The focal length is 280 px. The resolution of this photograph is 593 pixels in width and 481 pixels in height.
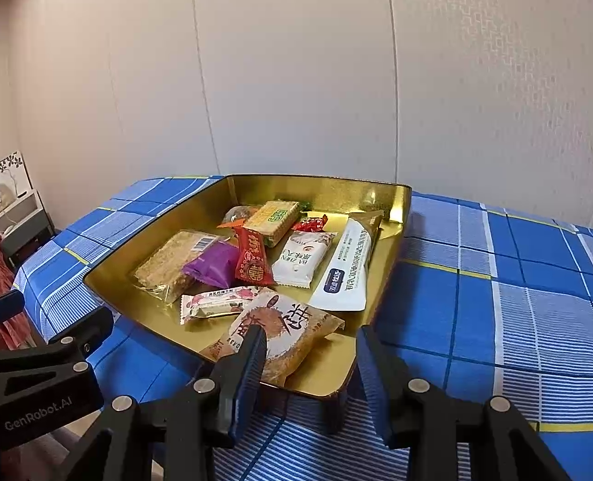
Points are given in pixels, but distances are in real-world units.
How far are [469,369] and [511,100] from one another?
1.274ft

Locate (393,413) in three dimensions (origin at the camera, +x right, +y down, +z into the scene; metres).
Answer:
(0.027, 0.048, 0.064)

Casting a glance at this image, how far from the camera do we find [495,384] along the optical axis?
13.9 centimetres

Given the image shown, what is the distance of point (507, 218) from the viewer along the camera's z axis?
0.318 m

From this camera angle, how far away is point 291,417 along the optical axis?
0.141 meters

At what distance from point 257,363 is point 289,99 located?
18.55 inches

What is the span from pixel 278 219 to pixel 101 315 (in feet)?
0.782

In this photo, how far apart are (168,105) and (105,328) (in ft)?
2.050

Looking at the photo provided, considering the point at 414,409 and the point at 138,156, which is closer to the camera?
the point at 414,409

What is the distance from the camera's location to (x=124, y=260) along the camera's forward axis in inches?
10.83

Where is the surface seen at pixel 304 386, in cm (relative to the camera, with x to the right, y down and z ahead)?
(0.5, 9.9, 17.3)

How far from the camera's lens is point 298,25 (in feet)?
1.237

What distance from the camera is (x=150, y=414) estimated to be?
0.062 metres

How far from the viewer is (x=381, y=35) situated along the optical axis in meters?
0.336

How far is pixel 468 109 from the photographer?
33.6 cm

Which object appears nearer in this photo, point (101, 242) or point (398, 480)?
point (398, 480)

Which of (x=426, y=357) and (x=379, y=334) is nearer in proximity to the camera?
(x=426, y=357)

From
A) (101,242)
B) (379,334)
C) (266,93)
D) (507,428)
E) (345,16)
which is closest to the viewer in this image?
(507,428)

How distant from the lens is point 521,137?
30.9cm

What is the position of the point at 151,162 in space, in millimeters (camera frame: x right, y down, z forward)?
(-413, -225, 705)

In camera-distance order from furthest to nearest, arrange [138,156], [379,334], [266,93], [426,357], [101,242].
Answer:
1. [138,156]
2. [266,93]
3. [101,242]
4. [379,334]
5. [426,357]

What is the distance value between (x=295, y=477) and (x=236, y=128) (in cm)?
57.1

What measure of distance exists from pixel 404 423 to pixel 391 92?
444 mm
